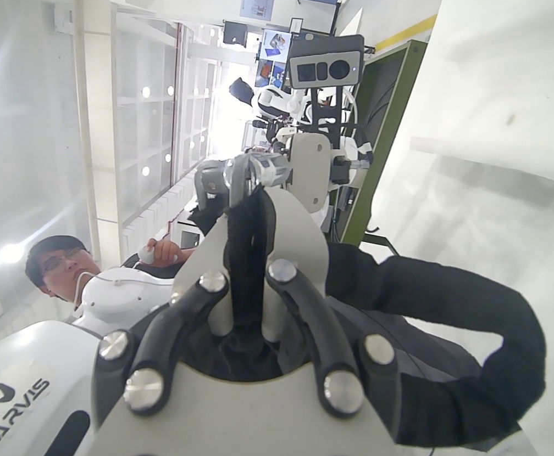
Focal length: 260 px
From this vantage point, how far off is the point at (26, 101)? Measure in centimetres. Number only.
270.5
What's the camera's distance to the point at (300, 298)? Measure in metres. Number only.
0.077
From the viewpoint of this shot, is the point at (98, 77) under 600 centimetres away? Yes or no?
yes
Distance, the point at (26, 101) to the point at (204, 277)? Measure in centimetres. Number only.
431.4
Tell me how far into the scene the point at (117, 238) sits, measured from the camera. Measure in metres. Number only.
4.363
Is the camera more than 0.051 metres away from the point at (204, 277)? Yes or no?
yes
